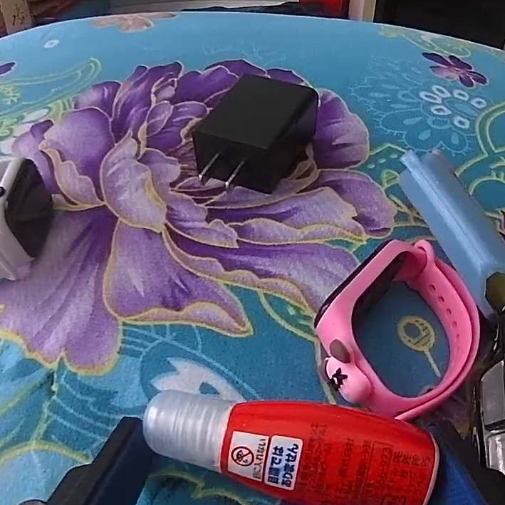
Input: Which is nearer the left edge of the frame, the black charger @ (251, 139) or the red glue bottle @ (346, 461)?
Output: the black charger
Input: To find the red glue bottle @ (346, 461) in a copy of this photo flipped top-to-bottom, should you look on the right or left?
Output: right
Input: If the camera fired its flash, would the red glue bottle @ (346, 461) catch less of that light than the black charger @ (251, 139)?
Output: no
